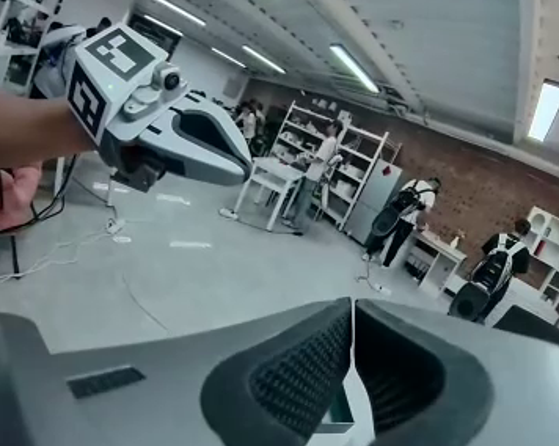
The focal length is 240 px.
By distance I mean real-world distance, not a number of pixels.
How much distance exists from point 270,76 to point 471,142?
5.95 m

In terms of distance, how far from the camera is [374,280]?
3649 mm

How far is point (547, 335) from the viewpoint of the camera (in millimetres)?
1087

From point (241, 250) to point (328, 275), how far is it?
1.25 meters

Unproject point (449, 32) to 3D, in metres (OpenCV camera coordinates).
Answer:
(1.884, -2.235, 1.731)

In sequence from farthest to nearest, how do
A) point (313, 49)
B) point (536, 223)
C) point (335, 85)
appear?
point (335, 85), point (313, 49), point (536, 223)

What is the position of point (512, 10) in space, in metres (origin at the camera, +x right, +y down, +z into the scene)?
(1.934, -1.851, 0.884)

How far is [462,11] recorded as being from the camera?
4.342 ft

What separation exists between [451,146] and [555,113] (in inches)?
118.00

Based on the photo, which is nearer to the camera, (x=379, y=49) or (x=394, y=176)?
(x=379, y=49)

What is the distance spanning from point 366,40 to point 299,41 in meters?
2.43

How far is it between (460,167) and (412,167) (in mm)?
1124

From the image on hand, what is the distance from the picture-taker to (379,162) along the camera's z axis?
465.5 centimetres

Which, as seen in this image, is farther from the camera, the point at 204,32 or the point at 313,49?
the point at 204,32

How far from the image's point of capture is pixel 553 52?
2.960ft

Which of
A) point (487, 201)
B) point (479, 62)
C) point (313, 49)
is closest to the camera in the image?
point (479, 62)

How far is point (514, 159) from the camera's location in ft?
9.86

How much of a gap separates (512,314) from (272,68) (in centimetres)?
768.6

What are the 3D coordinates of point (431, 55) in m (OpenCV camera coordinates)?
(2.089, -2.422, 2.416)

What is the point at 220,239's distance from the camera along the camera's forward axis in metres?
3.22

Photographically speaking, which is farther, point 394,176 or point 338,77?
point 338,77

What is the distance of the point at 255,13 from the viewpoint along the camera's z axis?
396.3 cm

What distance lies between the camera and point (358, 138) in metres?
5.46
